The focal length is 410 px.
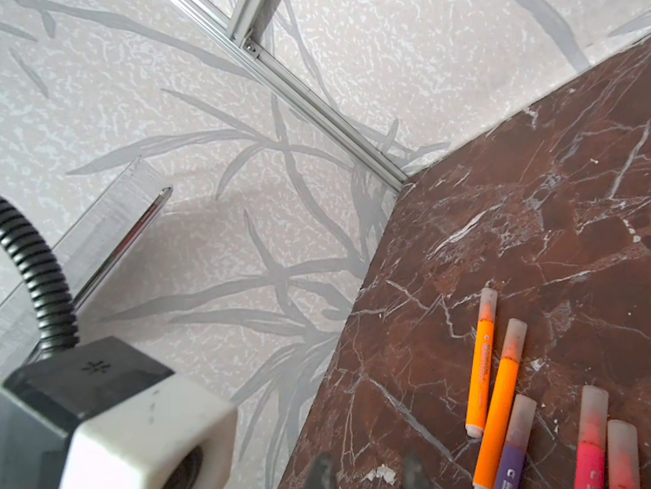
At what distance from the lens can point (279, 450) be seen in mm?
651

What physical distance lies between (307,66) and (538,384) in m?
0.61

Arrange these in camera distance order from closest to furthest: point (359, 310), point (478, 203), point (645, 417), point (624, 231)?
point (645, 417) < point (624, 231) < point (478, 203) < point (359, 310)

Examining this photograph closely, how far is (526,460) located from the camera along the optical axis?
290 mm

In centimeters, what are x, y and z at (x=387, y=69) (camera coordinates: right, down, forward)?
(10.2, -26.8, 66.6)

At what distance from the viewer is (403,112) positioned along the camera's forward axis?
2.352 feet

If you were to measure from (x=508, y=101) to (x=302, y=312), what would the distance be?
0.45 meters

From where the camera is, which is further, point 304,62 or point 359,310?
point 304,62

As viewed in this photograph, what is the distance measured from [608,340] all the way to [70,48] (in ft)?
2.49

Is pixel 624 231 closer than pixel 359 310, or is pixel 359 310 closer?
pixel 624 231

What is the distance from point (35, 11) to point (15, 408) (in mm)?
728

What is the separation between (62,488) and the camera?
9.1cm

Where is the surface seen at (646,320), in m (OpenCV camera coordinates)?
(0.220, 0.048, 0.266)

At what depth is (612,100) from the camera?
41.0 cm

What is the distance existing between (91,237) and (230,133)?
0.990 feet

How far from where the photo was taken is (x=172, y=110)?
0.69 metres

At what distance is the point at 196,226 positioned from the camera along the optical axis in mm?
669

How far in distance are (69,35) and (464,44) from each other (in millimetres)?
580

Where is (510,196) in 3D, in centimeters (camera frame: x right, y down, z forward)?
(22.0, -5.3, 47.4)

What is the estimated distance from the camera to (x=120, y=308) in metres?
0.60

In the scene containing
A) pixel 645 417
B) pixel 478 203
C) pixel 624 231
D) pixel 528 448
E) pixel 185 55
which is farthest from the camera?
pixel 185 55

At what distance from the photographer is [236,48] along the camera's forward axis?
737mm

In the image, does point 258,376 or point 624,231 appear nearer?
point 624,231
